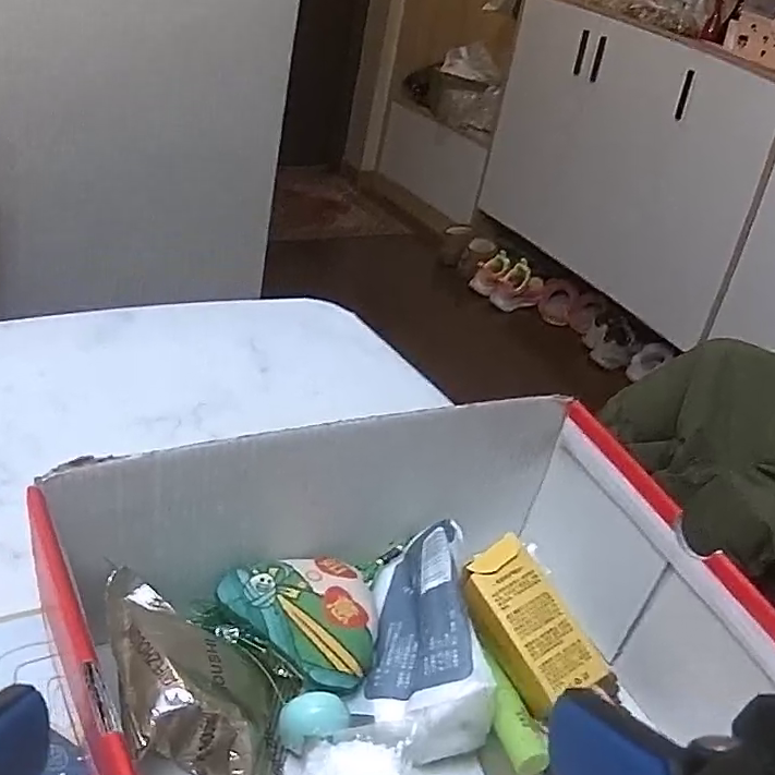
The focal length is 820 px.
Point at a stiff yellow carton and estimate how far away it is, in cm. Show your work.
Location: (518, 610)
Endpoints: (492, 649), (562, 601)
Apparent size = sqrt((562 - 492)**2 + (649 - 601)**2) = 85 px
Real size ~ 3.8 cm
Distance = focal length * real size / apparent size = 820 * 3.8 / 85 = 36.7 cm
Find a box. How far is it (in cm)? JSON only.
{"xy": [688, 636], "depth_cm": 36.2}
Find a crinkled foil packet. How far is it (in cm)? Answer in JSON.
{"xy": [197, 704], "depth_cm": 31.1}
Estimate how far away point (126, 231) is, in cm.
130.9
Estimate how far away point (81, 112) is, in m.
1.130
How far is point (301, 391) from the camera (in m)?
0.581
